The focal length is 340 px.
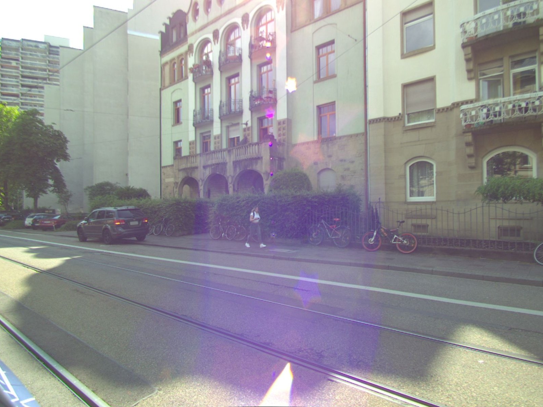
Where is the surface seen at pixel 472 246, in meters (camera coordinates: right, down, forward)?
(5.72, 1.20, 9.66)

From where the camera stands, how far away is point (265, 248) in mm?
12622

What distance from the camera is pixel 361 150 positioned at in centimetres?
1791

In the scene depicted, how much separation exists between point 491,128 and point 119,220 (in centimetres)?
1606

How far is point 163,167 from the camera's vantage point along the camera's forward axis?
1196 inches

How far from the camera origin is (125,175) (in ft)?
136

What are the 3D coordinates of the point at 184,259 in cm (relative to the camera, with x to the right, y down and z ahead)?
(-272, 171, 1057)

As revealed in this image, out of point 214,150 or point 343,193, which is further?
point 214,150

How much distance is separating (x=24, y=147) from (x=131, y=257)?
30.8m

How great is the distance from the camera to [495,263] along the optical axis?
27.9 ft

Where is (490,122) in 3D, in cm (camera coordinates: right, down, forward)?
(840, -300, 1302)

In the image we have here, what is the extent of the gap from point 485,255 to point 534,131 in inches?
277

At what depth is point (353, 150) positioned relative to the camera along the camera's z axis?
719 inches

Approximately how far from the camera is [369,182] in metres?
17.5

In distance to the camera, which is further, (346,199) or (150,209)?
(150,209)

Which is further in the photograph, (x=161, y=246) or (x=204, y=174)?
(x=204, y=174)

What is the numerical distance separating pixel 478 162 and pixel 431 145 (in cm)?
221

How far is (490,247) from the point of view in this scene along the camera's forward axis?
9552 mm

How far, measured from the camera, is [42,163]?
35.5 metres

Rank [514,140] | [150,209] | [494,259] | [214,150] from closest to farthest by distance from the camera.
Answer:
[494,259], [514,140], [150,209], [214,150]

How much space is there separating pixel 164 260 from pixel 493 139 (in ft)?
44.3

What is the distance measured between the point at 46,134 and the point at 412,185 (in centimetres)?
3844

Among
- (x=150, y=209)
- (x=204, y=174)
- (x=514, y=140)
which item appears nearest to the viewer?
(x=514, y=140)
